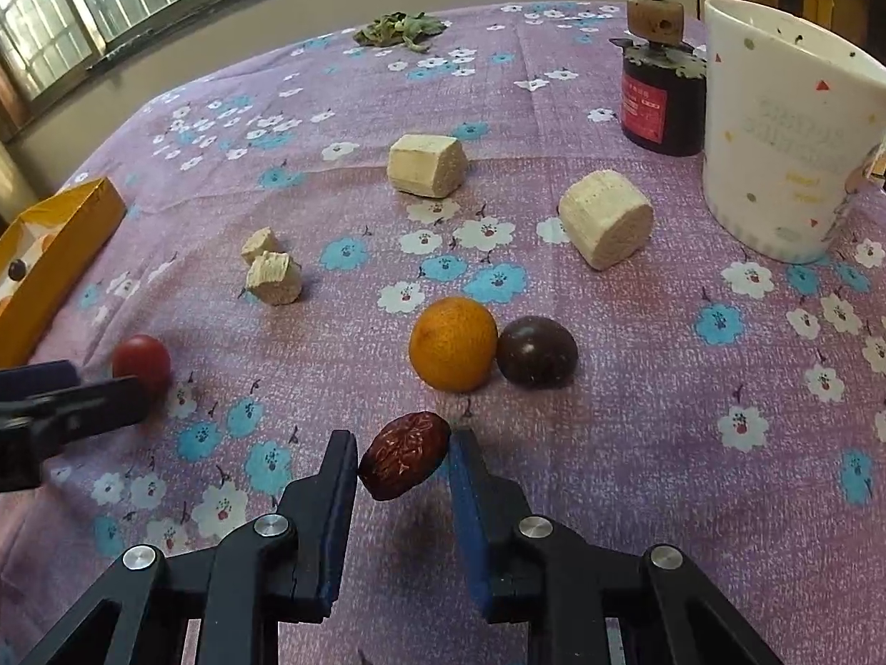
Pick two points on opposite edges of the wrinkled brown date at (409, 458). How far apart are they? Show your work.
Actual size ≈ 2.0 cm
Edges: (386, 424), (424, 481)
Size in pixels = sqrt((424 - 386)^2 + (481 - 424)^2) = 69 px
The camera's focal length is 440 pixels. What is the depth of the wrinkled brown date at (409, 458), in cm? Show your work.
Distance from the camera = focal length * actual size / size in pixels = 440 * 2.0 / 69 = 12.8 cm
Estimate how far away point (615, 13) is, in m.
0.392
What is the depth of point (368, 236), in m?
0.220
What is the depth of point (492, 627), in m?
0.103
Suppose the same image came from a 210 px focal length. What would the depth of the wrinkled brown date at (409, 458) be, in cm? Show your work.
Distance from the camera = focal length * actual size / size in pixels = 210 * 2.0 / 69 = 6.1 cm
